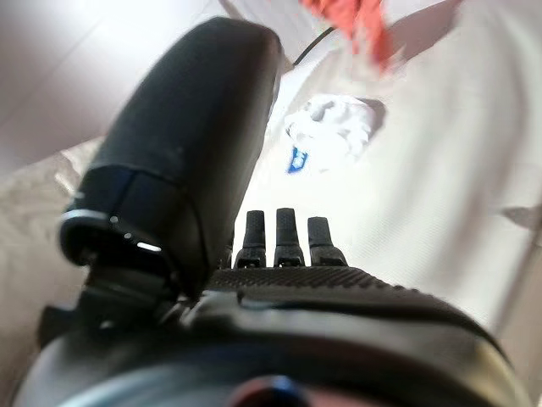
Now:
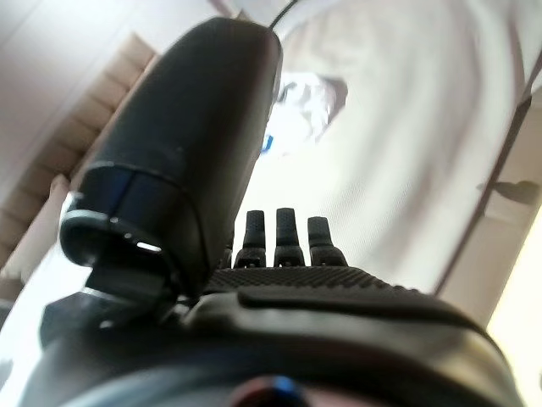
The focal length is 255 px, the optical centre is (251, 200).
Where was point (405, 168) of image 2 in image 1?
[450, 190]
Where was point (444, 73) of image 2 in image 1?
[488, 97]
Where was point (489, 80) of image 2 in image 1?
[536, 105]
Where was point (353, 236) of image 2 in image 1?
[395, 259]
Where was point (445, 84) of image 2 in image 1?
[490, 107]
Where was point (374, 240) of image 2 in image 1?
[418, 264]
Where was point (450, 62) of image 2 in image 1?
[494, 86]
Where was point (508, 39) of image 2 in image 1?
out of view
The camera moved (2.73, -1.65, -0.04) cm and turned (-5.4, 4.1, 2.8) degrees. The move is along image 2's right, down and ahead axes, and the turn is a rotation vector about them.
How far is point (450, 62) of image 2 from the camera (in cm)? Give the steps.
Match in image 1: (494, 86)
Lens distortion: small
Without the rotation = (494, 86) rotated by (5.4, -4.1, -2.8) degrees = (466, 53)
Disparity in x = 466 - 450 = 16 px
Pixels from centre = 466 - 251 = 215 px
Depth = (focal length × move right - pixels from centre × move ahead) / disparity = (255 × 2.73 - 215 × (-0.04)) / 16 = (696.15 - (-8.6)) / 16 = 704.75 / 16 = 44.0 cm
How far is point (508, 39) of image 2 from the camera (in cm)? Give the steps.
Match in image 1: out of view, so can't triangulate
Depth ≈ 42.9 cm
